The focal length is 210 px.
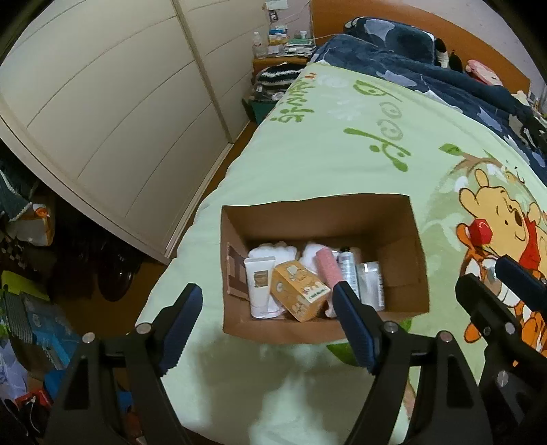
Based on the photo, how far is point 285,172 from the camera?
45.1cm

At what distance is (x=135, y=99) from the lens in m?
0.606

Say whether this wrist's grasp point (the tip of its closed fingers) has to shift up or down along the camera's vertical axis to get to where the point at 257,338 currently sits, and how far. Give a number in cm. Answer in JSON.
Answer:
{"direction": "down", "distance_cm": 7.5}

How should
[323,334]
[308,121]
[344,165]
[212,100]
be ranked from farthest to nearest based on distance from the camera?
[212,100]
[308,121]
[344,165]
[323,334]

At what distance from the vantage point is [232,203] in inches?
17.01

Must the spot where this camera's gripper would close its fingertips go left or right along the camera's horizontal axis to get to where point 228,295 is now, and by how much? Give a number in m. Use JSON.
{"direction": "left", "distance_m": 0.043}

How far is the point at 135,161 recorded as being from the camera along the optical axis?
73.9 centimetres

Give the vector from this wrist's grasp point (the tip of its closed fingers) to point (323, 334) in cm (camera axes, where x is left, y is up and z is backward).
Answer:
(-6.1, -8.0, -7.4)

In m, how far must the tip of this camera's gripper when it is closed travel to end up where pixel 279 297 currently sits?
0.185

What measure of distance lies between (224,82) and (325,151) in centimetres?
98.0

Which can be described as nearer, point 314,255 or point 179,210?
point 314,255

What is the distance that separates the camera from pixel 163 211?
3.266ft

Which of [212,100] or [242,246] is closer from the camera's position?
[242,246]

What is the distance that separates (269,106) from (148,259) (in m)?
1.182

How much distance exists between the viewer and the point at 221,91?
103.2cm

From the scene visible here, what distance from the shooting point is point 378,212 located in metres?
0.257

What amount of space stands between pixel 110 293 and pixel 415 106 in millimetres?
1783

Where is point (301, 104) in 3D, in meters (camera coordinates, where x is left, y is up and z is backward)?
(-0.101, 0.384, -0.560)

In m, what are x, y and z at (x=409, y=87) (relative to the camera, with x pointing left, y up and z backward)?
(-0.603, 0.603, -0.591)

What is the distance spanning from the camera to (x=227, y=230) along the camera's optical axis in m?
0.249

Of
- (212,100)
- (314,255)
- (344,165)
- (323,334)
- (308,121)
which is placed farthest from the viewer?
(212,100)

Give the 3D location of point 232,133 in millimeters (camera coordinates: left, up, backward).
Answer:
(238, 645, -1303)

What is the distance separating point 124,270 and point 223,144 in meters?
0.999

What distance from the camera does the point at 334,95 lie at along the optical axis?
57.4 centimetres

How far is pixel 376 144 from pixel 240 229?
16.42 inches

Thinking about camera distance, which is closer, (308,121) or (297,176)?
(297,176)

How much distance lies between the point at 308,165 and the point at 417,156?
0.310 m
